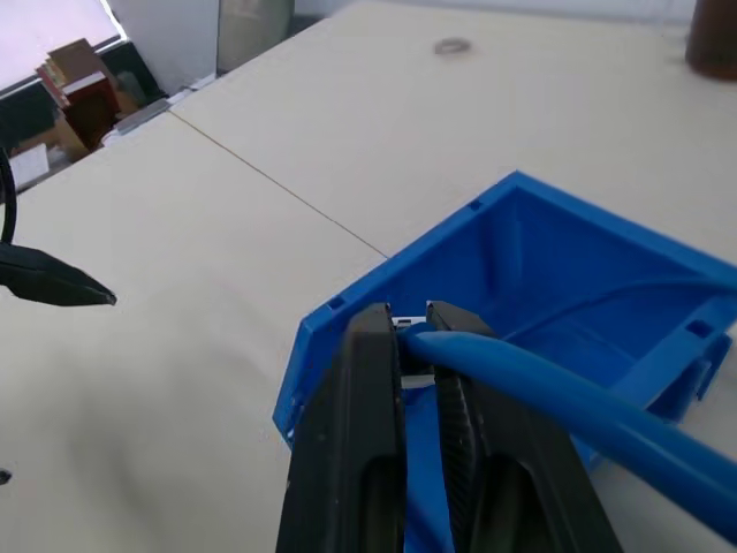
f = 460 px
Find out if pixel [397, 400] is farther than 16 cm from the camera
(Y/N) N
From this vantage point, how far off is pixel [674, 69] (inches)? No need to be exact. The camera is 17 in from pixel [674, 69].
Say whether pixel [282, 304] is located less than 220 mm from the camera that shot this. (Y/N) N
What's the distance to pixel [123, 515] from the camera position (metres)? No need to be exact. It's roughly 0.26 m from the lens.
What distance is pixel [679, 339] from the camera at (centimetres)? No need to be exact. I'd say 15 cm.
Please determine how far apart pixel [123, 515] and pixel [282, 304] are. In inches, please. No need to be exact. About 6 in apart.
